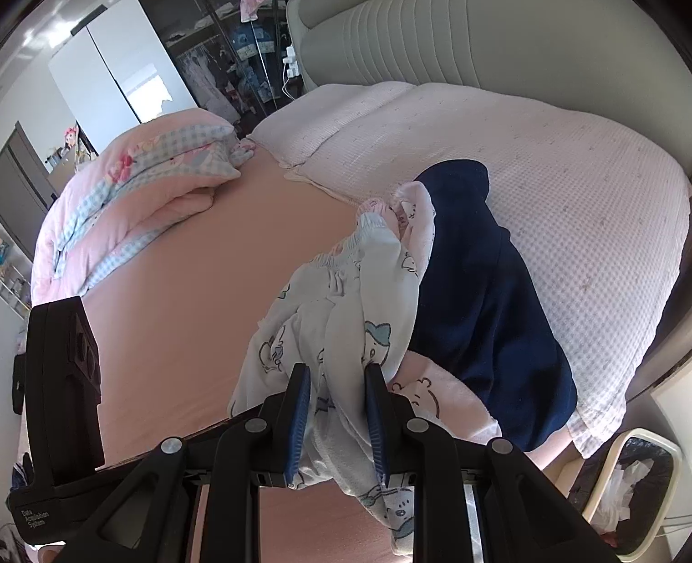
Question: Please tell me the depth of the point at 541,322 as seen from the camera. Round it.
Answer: 0.15 meters.

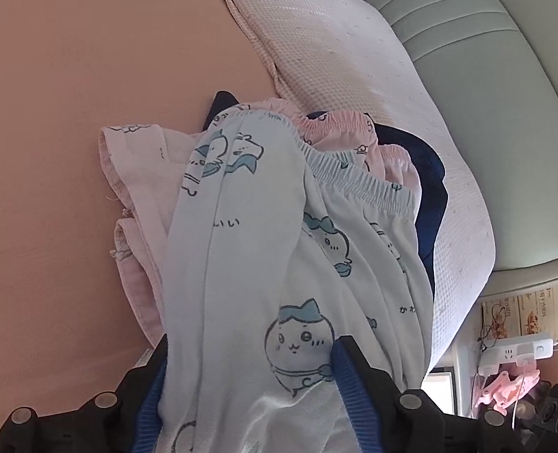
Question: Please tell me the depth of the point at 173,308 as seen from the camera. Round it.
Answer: 0.10 meters.

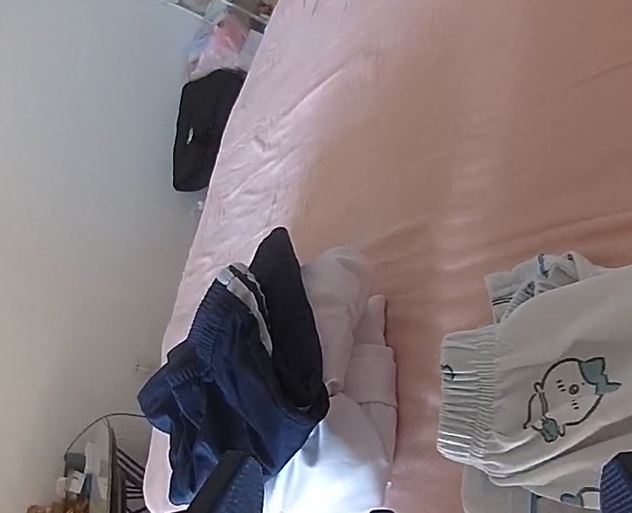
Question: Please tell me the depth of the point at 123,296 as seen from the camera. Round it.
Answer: 2.15 meters.

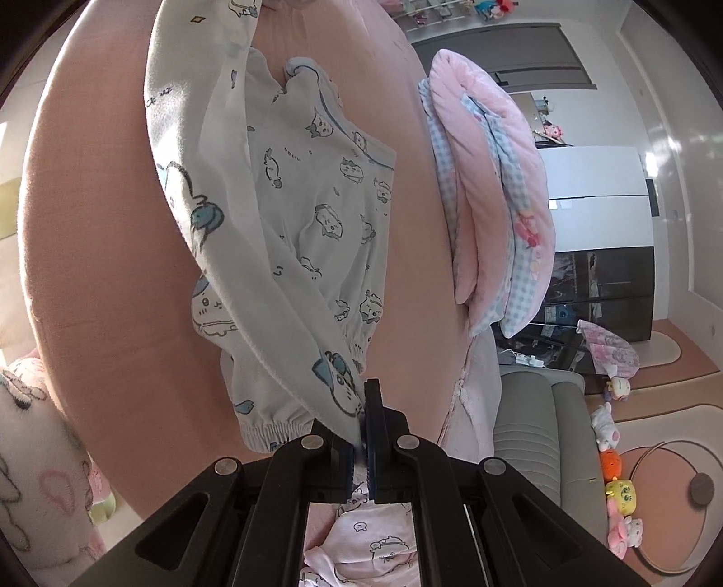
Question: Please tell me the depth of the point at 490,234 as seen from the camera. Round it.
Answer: 0.67 meters.

